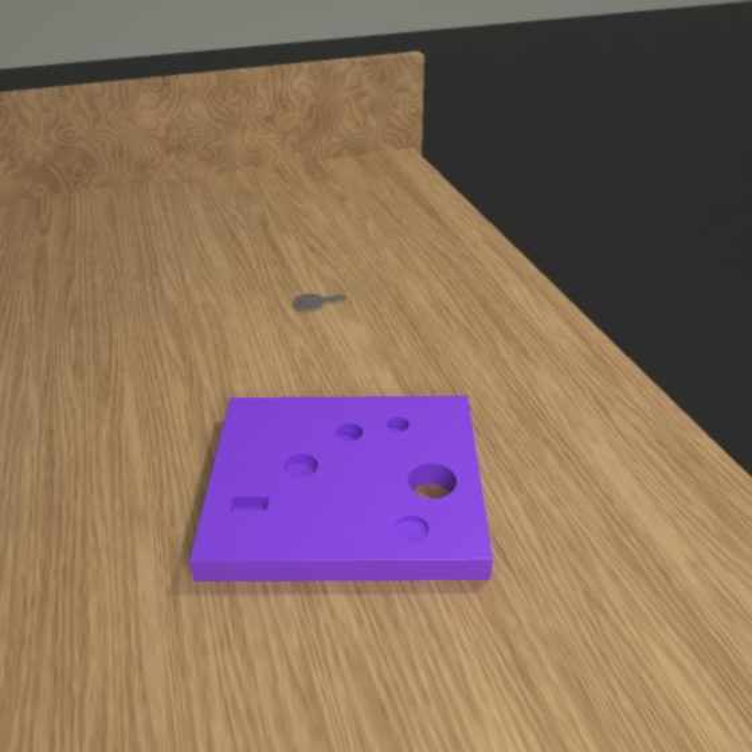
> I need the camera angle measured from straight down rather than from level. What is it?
53 deg
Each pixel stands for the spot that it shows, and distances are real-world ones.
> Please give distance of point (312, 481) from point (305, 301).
24 cm
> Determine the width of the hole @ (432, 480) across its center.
3 cm
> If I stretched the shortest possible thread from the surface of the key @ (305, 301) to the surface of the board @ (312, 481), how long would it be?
14 cm
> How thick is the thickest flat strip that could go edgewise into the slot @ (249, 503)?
1 cm
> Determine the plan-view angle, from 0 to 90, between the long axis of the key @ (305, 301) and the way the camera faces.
76 deg
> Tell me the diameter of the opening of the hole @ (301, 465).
2 cm
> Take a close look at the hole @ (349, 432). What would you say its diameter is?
2 cm
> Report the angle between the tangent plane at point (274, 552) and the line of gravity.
89 deg
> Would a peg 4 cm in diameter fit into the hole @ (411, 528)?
no
